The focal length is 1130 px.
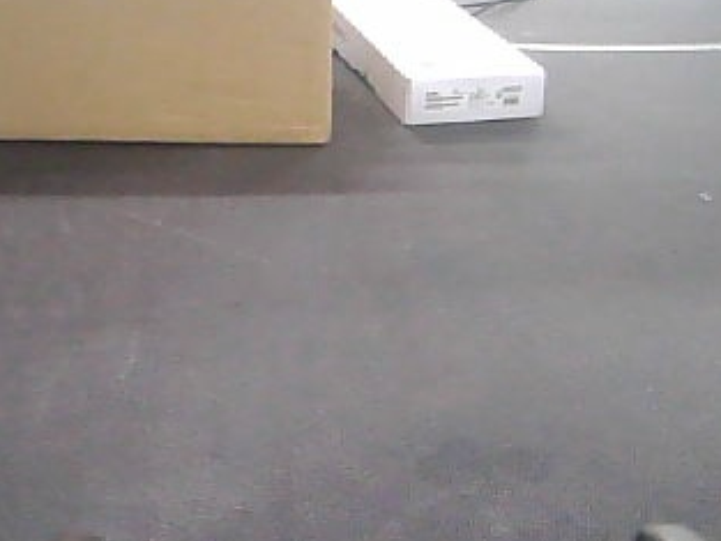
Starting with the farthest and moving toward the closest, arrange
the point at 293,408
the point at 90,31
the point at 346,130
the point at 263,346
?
the point at 346,130 → the point at 90,31 → the point at 263,346 → the point at 293,408

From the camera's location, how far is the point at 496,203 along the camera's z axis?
0.89 metres

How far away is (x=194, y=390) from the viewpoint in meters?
0.62

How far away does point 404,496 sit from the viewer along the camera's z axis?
1.777ft

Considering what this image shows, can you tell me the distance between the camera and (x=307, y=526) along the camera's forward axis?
1.703ft

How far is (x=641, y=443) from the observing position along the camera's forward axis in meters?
0.59

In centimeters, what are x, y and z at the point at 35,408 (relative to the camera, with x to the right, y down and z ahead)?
(-17.2, 7.3, 60.2)

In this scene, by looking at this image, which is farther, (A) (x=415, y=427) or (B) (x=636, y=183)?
(B) (x=636, y=183)

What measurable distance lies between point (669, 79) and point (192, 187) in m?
0.58

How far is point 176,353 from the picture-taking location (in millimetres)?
662

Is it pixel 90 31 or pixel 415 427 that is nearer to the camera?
pixel 415 427

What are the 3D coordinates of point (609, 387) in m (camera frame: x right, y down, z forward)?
(0.141, 0.067, 0.639)

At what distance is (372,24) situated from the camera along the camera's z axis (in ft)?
3.97

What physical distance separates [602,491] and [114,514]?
0.23 metres

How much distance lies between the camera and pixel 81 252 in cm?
78.5

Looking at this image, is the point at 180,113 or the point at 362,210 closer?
the point at 362,210

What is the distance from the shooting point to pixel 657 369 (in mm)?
660

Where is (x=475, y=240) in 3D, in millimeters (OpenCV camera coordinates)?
(84, -22, 825)

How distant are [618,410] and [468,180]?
1.174 ft

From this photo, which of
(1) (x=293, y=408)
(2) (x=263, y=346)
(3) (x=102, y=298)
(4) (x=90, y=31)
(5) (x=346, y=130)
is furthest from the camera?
(5) (x=346, y=130)

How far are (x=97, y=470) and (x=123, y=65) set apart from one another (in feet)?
1.59

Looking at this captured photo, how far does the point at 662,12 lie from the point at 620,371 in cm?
99.4

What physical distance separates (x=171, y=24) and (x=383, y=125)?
8.67 inches
